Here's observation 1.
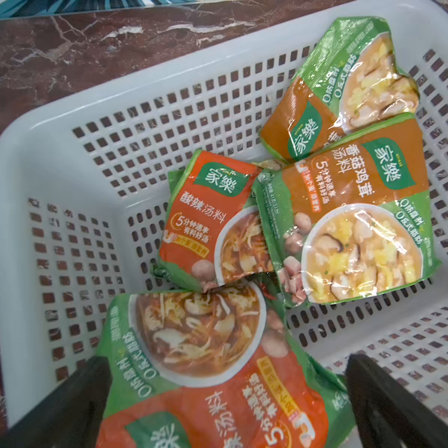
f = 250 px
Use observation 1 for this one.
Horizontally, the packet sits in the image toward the right.
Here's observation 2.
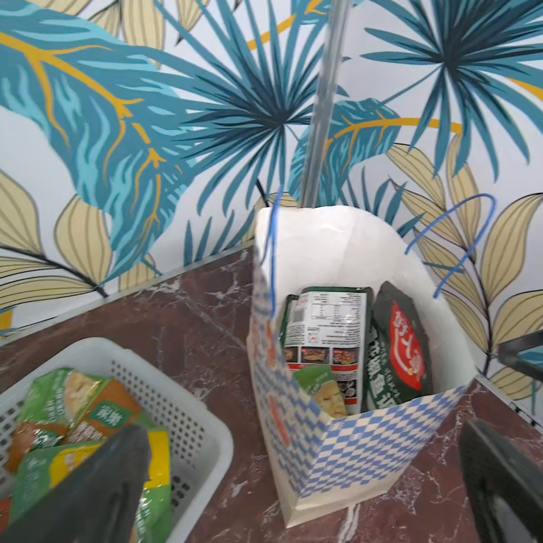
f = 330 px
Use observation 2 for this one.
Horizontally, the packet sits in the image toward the left.
